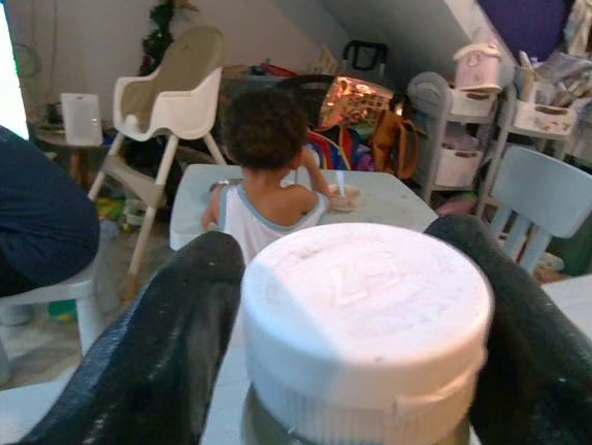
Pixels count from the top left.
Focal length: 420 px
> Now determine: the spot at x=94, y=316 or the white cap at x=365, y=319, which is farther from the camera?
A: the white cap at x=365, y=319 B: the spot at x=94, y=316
B
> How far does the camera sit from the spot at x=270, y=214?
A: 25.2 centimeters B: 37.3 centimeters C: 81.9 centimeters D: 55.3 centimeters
C
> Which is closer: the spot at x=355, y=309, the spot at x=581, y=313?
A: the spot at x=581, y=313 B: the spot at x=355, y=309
B
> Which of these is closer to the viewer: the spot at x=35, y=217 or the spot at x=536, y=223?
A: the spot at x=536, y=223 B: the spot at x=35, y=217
B
